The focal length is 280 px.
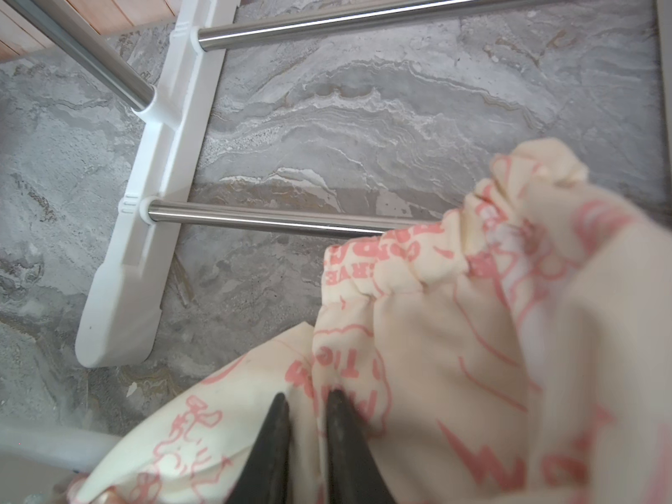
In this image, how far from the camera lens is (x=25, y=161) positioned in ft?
0.99

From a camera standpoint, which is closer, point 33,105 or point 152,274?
point 152,274

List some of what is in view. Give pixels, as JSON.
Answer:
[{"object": "cream jacket", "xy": [492, 349]}]

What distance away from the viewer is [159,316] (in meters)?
0.22

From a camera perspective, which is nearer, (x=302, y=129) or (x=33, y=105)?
(x=302, y=129)

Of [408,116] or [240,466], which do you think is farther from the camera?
[408,116]

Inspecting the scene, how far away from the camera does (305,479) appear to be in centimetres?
7.7

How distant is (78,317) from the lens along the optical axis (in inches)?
9.37

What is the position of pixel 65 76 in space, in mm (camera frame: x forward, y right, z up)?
(320, -338, 205)

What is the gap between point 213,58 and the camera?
0.825 ft

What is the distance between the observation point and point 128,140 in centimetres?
27.3

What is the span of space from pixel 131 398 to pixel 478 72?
1.129ft

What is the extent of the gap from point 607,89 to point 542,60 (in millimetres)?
40

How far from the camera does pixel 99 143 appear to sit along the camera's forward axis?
28.1cm

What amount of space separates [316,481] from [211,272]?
17.6 centimetres

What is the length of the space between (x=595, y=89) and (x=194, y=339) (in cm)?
31.0

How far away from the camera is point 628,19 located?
18.9 cm

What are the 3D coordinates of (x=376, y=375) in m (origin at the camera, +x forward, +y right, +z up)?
(0.099, 0.014, -0.040)
